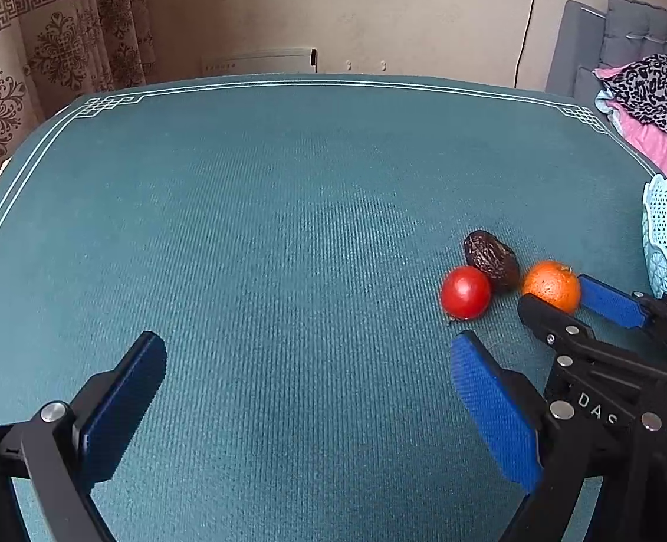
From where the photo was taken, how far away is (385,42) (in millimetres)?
1180

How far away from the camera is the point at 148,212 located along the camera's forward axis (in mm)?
225

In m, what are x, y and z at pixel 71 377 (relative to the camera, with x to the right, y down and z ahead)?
(-0.137, 0.061, 0.151)

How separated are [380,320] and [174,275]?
0.121 meters

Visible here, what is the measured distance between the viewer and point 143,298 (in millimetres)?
186

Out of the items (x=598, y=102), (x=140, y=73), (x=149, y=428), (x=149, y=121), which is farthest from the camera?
(x=598, y=102)

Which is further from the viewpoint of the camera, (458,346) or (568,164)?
(568,164)

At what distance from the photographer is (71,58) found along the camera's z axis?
407mm

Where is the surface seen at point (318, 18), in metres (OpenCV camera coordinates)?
(-0.037, -0.897, 1.071)

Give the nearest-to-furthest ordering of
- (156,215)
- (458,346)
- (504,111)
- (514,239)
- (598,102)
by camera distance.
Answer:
(458,346) → (156,215) → (514,239) → (504,111) → (598,102)

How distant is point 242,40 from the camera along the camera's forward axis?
3.568ft

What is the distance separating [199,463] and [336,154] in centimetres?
24.2

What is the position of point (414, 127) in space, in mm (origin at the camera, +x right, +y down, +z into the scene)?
(82, -139, 330)

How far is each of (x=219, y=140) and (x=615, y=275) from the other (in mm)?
354

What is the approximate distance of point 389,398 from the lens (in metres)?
0.170

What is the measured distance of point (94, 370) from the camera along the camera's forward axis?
156mm

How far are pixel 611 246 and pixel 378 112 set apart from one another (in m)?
0.261

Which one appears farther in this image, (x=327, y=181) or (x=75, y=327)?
(x=327, y=181)

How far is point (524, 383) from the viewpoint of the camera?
86 mm

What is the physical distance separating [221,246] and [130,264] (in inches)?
2.35

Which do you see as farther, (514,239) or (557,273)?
(514,239)

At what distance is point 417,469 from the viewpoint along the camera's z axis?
5.87 inches

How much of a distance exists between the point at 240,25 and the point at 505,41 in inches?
43.23
